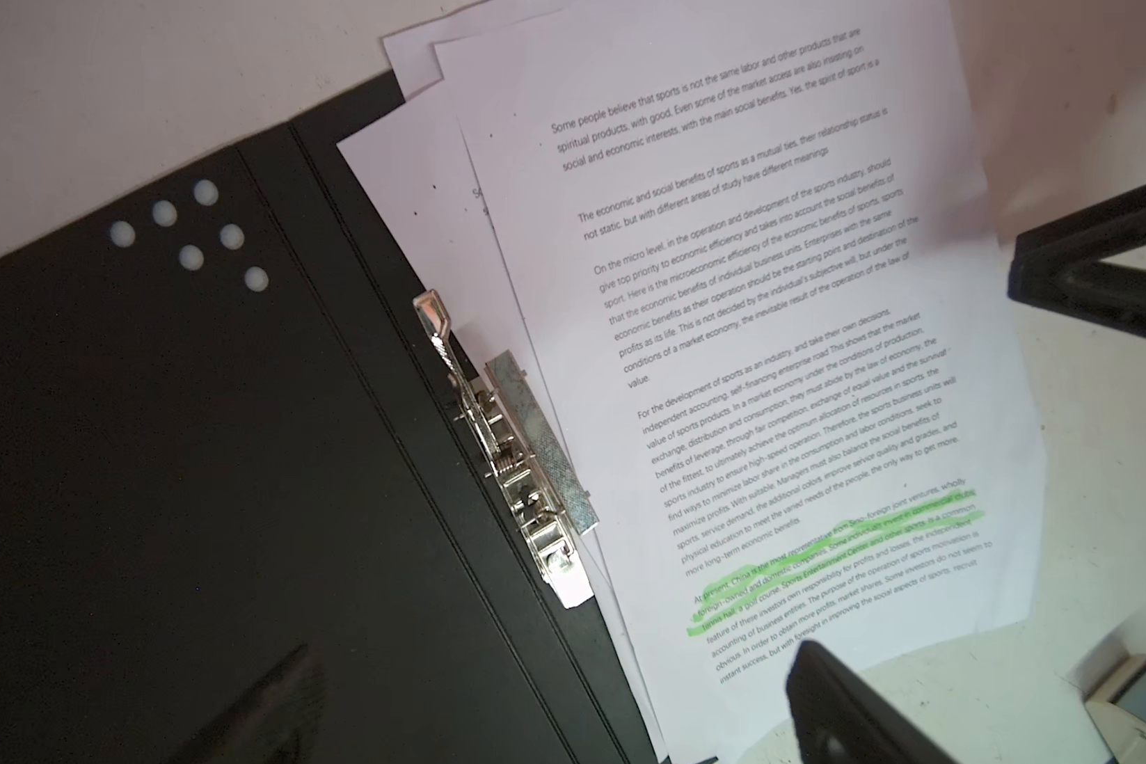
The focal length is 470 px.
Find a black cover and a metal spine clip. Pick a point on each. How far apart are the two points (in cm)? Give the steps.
Black cover: pixel (181, 485), depth ~ 16.8 cm
Metal spine clip: pixel (548, 502), depth ~ 19.0 cm
Difference in the image plane ~ 13.2 cm
Depth difference = 19.0 - 16.8 = 2.2 cm
Total distance = sqrt(difference in the image plane**2 + depth difference**2) = sqrt(13.2**2 + 2.2**2) = 13.4 cm
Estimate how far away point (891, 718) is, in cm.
7.3
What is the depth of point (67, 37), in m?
0.15
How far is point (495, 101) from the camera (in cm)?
17.2
